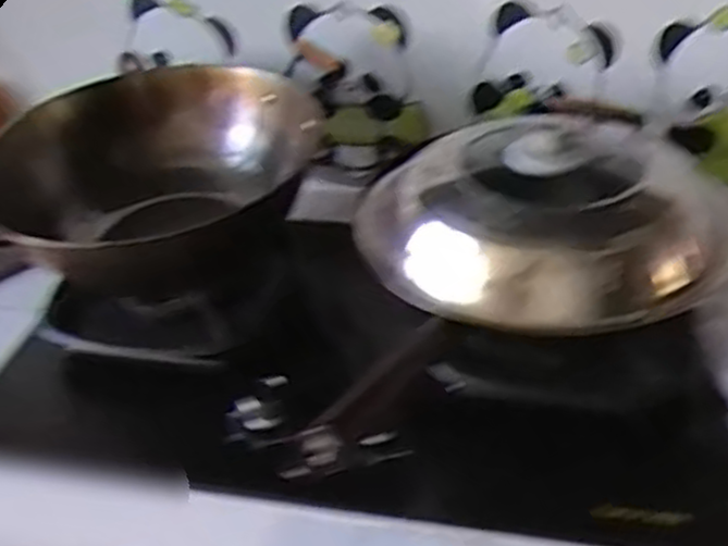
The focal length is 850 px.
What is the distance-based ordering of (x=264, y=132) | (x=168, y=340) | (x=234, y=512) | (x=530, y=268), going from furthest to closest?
(x=264, y=132) > (x=168, y=340) > (x=234, y=512) > (x=530, y=268)

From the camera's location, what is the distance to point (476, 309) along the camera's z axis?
2.298 ft

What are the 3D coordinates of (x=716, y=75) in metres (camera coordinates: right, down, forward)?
(0.391, -0.219, 0.941)

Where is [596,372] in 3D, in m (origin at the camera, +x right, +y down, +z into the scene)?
(0.214, 0.092, 0.782)

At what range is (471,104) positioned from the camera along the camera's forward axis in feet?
3.577

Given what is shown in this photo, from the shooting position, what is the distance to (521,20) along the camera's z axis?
0.967m

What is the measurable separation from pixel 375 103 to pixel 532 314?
47.8 centimetres

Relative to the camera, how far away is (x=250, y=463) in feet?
2.680

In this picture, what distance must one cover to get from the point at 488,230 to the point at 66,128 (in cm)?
58.4

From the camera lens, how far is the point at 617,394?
780 mm

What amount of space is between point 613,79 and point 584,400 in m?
0.400

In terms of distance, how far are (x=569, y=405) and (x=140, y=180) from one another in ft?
1.905

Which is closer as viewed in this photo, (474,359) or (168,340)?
(474,359)

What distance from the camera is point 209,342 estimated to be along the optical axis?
866 millimetres

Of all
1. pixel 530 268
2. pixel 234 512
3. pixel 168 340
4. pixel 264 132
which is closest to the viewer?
pixel 530 268

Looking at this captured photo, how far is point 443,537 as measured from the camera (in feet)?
2.345

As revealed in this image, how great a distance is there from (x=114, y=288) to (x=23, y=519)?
0.241 meters

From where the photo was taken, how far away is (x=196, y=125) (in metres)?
1.052

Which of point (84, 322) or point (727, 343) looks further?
point (84, 322)

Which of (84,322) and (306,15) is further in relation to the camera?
(306,15)

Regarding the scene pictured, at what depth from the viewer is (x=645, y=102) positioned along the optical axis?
38.64 inches

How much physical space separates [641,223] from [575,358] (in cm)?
15.9

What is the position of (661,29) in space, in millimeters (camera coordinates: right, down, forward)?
(326, -267, 931)
